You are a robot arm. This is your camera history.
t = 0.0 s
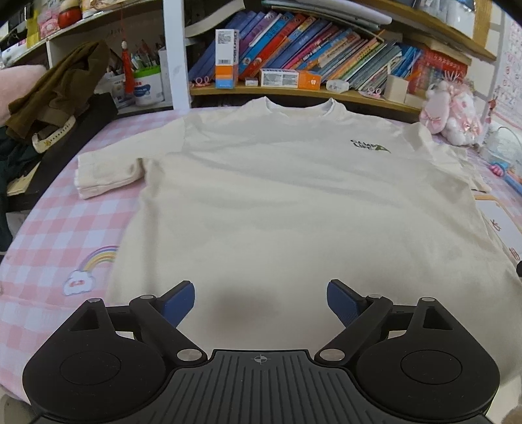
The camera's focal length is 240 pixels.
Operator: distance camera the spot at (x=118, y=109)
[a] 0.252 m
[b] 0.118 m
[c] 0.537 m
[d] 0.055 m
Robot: [c] 0.537 m
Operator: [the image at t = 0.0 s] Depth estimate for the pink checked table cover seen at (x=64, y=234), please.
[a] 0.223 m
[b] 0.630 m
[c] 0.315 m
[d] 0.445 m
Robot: [a] 0.223 m
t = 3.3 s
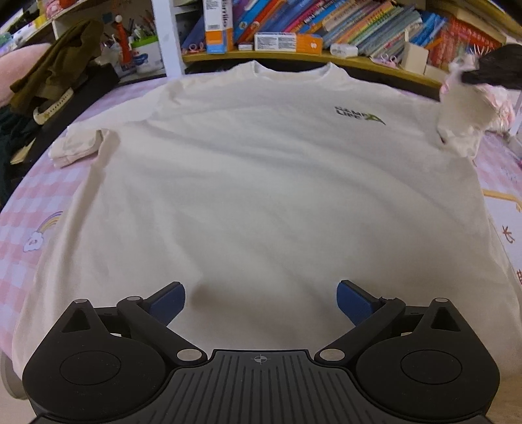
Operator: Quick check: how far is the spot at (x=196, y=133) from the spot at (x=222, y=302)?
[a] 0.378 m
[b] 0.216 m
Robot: [b] 0.216 m
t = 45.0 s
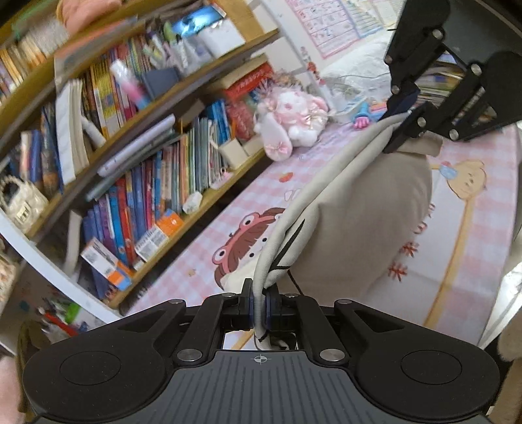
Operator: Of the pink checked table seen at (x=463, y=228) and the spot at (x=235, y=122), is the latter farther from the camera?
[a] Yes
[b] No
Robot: [a] Yes
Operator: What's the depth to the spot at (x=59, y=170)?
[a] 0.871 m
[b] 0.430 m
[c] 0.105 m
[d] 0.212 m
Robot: [b] 0.430 m
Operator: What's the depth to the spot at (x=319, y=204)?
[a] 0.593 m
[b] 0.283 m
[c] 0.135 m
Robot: [c] 0.135 m
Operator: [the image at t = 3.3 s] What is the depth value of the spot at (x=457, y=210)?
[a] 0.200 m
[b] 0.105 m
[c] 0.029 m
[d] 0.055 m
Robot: [a] 0.200 m
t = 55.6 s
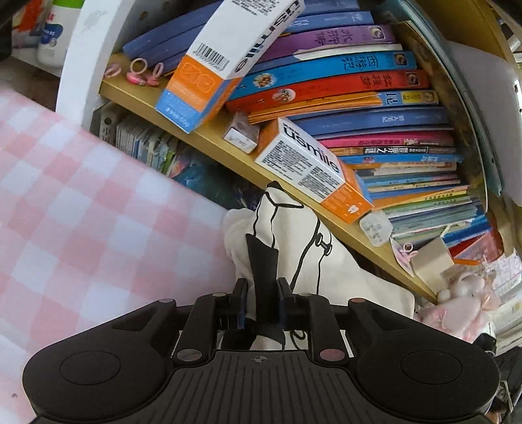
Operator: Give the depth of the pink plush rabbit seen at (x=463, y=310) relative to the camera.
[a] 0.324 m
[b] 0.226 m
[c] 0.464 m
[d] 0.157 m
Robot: [a] 0.324 m
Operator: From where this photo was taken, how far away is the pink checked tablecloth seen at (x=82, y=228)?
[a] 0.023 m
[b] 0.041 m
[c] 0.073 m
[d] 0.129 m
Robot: [d] 0.129 m
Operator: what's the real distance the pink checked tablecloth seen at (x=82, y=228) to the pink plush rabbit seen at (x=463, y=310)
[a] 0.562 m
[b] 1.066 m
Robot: [a] 0.562 m
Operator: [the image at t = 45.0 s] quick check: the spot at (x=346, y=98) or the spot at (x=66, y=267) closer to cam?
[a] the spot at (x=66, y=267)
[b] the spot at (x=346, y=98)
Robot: [a] the spot at (x=66, y=267)
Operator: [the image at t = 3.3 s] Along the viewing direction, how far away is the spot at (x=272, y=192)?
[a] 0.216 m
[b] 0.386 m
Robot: [a] 0.216 m
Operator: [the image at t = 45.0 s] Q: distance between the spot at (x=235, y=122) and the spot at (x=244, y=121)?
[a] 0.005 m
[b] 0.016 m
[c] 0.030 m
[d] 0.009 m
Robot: [c] 0.030 m
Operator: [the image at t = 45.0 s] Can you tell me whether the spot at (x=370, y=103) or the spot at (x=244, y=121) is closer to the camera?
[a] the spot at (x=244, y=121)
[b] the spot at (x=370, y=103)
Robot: [b] the spot at (x=370, y=103)
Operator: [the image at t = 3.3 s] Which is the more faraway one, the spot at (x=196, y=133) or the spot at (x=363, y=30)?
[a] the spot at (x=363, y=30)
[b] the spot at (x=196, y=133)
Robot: [a] the spot at (x=363, y=30)
